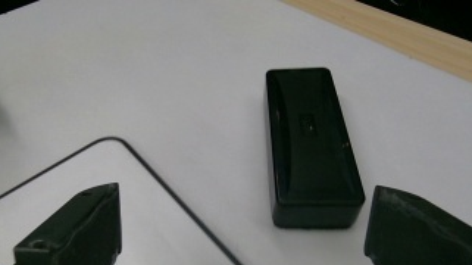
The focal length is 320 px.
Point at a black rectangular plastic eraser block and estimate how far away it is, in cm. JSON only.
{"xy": [310, 145], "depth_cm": 19.8}
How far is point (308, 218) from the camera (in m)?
0.18
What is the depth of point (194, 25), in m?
0.35
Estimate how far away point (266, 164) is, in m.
0.23
